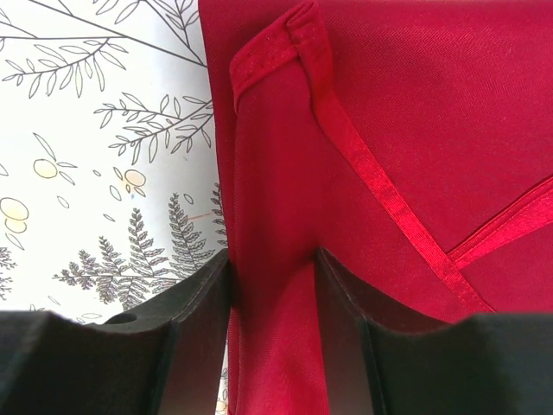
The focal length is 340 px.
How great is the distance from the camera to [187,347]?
70 millimetres

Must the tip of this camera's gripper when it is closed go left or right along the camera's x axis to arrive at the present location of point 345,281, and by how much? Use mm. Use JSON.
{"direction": "right", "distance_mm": 22}

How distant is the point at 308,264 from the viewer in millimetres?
151

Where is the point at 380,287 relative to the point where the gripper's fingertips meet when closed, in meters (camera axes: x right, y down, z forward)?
(0.051, 0.017, 0.013)

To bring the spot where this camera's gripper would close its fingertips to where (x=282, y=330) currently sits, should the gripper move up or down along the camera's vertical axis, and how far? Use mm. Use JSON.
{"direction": "down", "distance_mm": 36}

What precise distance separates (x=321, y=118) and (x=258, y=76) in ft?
0.091

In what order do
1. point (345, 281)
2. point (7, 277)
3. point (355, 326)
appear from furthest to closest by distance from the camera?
point (7, 277) > point (345, 281) > point (355, 326)

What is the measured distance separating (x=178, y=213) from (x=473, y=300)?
0.495 feet

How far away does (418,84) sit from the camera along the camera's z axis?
12.2 centimetres

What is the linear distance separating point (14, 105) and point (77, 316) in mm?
98

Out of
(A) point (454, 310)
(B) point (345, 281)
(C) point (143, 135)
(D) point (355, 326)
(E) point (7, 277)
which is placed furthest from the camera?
(A) point (454, 310)

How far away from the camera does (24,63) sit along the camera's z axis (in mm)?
114

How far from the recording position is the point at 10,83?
0.381ft

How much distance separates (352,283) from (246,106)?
0.067m

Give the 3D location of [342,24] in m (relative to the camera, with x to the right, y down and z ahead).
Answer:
(0.022, -0.061, 0.111)

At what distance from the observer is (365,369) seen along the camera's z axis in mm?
61

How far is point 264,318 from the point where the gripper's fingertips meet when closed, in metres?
0.029

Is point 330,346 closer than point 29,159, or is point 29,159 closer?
point 330,346

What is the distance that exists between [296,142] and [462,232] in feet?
0.290

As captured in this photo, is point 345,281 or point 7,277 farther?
point 7,277

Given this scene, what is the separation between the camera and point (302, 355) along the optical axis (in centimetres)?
17.1

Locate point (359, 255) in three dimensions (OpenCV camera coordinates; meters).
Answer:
(0.037, 0.020, 0.153)

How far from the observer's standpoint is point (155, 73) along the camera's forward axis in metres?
0.118

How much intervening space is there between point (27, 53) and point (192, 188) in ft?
0.231

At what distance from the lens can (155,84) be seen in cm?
11.9

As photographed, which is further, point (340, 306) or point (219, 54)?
point (219, 54)

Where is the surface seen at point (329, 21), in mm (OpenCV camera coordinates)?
(17, -62, 110)
